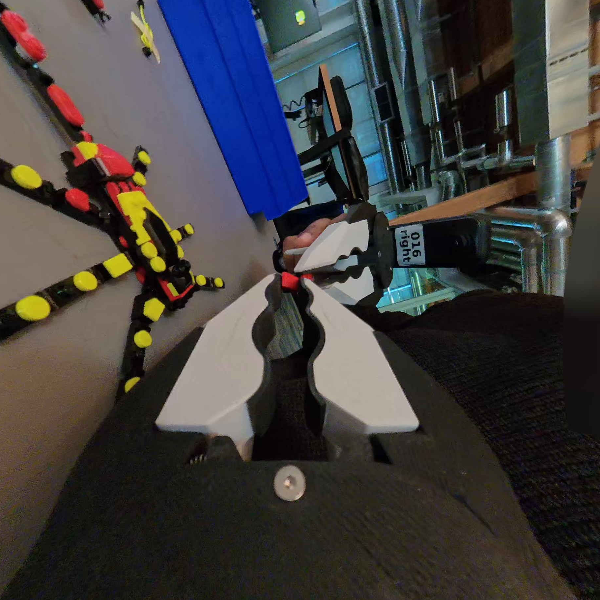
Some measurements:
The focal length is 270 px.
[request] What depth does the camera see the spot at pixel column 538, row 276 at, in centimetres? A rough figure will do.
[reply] It's roughly 245 cm from the lens.
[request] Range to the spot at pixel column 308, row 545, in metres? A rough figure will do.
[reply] It's 0.04 m away.
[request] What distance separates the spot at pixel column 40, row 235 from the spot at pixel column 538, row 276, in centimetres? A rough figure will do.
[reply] About 325 cm.
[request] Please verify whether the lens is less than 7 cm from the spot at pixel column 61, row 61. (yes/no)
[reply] No
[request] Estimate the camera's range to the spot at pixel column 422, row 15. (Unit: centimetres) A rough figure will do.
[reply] I'd estimate 358 cm.
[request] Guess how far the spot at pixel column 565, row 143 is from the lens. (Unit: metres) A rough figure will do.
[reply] About 2.09 m from the camera.
